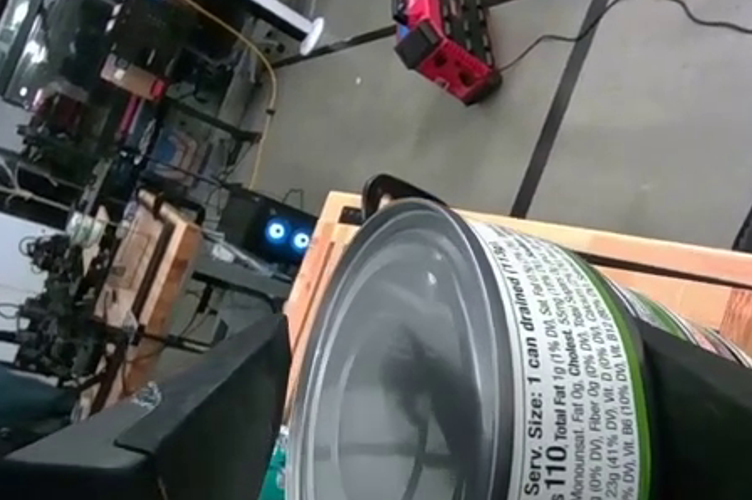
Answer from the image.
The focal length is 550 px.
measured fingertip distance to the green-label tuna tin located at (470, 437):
3.2 centimetres.
